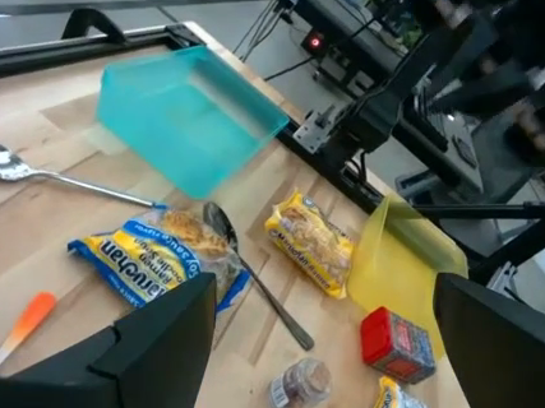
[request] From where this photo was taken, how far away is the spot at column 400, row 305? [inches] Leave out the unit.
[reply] 21.2
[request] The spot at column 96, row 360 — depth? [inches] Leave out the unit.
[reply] 2.4
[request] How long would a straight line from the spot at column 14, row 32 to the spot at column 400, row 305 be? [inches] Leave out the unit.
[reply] 83.0
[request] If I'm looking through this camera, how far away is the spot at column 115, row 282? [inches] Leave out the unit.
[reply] 14.3
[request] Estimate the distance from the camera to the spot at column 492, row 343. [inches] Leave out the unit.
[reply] 3.1
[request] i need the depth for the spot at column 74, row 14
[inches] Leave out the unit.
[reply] 23.9
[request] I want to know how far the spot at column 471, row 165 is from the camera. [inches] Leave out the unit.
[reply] 48.9
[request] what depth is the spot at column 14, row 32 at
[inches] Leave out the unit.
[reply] 75.3
